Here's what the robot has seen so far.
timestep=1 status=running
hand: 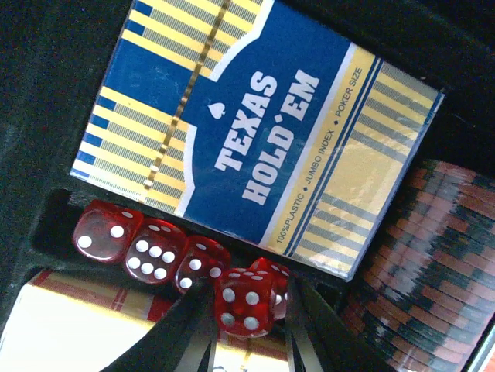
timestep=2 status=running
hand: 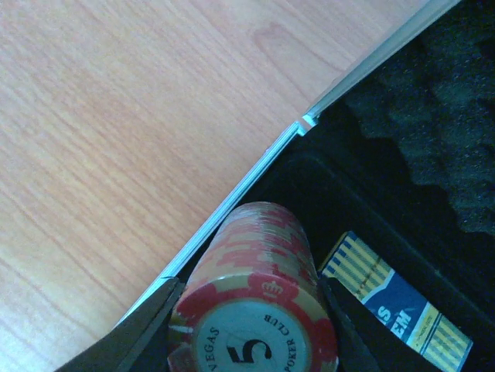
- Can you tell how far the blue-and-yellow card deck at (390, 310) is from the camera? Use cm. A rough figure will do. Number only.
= 15
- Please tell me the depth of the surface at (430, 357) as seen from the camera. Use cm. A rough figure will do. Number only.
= 15
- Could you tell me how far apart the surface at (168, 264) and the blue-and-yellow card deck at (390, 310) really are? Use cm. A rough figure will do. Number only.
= 11
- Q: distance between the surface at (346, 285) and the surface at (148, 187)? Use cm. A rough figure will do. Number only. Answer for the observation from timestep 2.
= 11
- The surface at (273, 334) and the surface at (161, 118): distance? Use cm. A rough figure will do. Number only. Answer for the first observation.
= 8
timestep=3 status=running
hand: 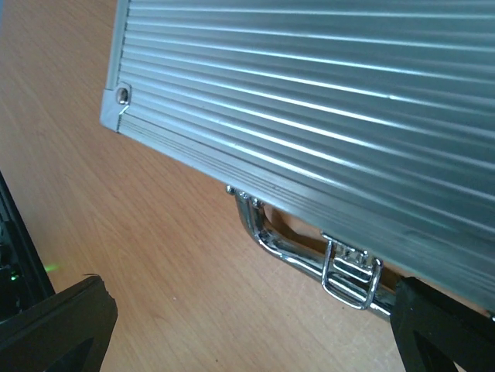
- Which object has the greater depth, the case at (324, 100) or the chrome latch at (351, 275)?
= chrome latch
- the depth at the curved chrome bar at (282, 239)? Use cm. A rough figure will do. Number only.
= 14
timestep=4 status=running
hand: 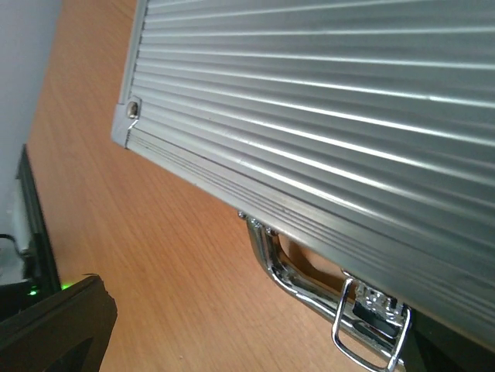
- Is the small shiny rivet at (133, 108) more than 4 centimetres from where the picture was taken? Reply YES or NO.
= YES.
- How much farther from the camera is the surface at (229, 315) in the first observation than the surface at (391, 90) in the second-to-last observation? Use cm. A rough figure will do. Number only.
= 3
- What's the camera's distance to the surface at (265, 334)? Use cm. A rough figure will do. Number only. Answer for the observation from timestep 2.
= 6
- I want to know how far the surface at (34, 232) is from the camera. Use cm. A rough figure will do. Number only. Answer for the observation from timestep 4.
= 44
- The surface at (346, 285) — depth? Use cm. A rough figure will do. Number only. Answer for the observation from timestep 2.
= 15
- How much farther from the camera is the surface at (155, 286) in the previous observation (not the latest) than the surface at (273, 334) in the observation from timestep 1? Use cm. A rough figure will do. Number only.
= 11
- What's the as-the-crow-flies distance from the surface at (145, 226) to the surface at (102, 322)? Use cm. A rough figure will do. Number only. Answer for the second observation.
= 5
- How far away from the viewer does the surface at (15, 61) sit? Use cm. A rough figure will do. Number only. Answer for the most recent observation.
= 46
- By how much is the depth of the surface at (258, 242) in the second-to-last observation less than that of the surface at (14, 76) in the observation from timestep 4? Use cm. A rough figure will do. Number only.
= 33
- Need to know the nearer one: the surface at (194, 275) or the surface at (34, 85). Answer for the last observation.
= surface at (194, 275)
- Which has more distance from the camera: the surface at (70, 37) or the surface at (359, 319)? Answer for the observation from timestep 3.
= surface at (70, 37)
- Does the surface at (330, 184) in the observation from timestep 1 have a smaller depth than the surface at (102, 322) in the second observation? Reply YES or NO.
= YES.
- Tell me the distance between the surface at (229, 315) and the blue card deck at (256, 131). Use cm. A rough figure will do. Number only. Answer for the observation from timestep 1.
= 5
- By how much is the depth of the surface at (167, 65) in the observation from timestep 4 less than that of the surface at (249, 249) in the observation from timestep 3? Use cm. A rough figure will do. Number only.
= 6
